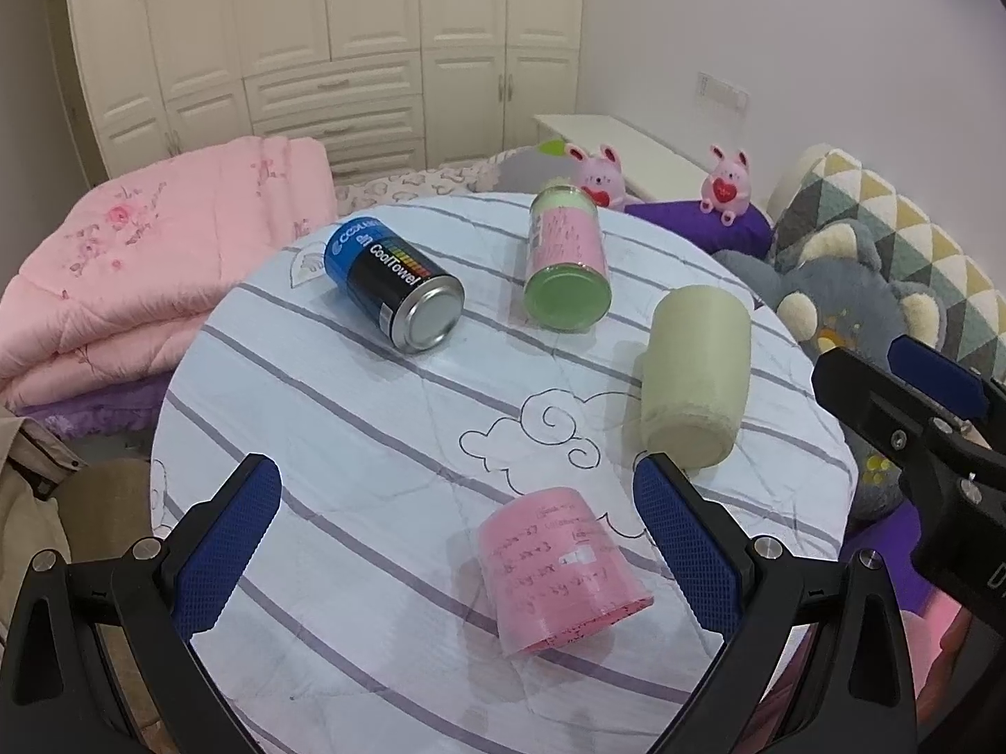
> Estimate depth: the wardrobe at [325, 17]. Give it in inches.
54.2 in.
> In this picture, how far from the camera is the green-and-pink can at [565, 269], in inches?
11.6 in.
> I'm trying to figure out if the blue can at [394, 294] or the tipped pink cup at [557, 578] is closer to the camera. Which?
The tipped pink cup.
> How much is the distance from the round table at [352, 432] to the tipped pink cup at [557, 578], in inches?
6.4 in.
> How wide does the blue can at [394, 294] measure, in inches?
2.4 in.
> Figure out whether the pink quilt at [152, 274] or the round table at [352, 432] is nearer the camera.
The round table.
